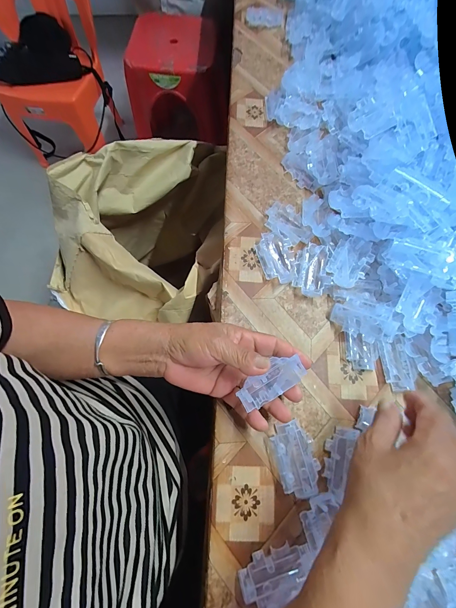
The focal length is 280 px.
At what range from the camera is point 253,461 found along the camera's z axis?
287mm

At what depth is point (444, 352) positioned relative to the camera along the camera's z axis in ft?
0.96

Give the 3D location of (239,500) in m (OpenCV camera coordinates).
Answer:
(0.012, 0.193, 0.276)

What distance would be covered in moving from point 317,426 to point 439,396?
0.15 metres

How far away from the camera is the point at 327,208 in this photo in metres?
0.38

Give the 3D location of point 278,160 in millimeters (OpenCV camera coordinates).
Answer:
(77, -219, 418)

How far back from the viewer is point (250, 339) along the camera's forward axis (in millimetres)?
279

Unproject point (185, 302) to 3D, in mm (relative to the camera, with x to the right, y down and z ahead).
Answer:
(-67, -2, 433)

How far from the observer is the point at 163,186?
2.151 feet

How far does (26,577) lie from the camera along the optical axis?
14.5 cm

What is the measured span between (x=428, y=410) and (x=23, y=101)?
1571 millimetres

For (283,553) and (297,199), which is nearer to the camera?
(283,553)

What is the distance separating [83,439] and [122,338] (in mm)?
94

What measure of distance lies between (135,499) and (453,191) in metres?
0.47

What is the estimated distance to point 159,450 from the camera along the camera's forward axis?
349 mm

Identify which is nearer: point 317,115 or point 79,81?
point 317,115

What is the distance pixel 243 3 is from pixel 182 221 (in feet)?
1.59

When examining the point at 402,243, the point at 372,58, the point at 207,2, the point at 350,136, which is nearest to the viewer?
the point at 402,243

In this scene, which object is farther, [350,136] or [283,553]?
[350,136]

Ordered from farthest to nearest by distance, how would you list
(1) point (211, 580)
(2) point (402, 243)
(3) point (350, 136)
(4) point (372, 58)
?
(4) point (372, 58)
(3) point (350, 136)
(2) point (402, 243)
(1) point (211, 580)

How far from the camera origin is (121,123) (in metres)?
1.44

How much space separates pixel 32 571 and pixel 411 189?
0.44 meters

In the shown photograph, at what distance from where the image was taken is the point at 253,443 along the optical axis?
0.957 ft
